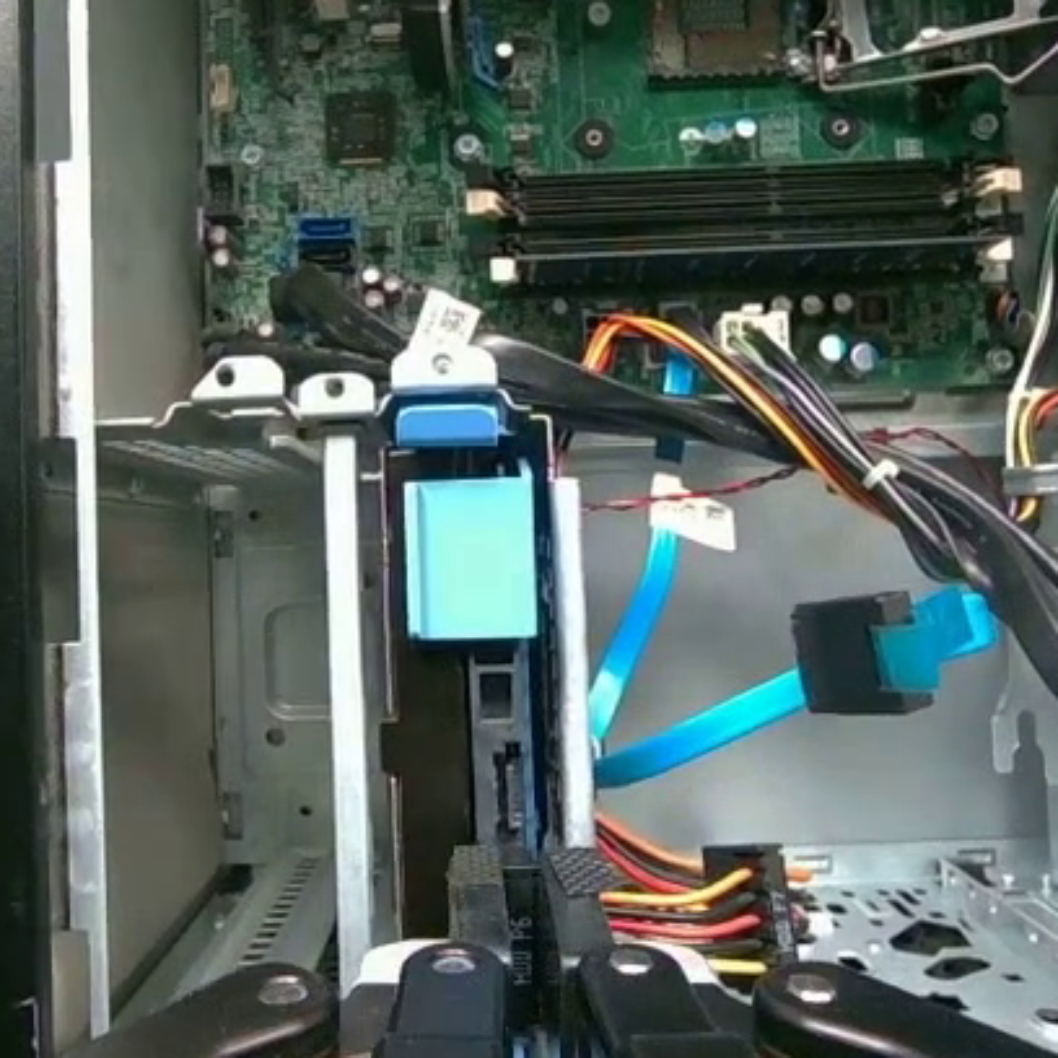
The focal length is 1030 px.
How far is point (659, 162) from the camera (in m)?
0.314
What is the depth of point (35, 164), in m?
0.161
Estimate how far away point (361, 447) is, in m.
0.176
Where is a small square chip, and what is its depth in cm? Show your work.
Pixel: (364, 112)
Edge pixels: (360, 92), (360, 164)
Apparent size = 164 - 92 = 72 px
Real size ≈ 2.3 cm
Depth = focal length × real size / apparent size = 1030 × 2.3 / 72 = 32.9 cm
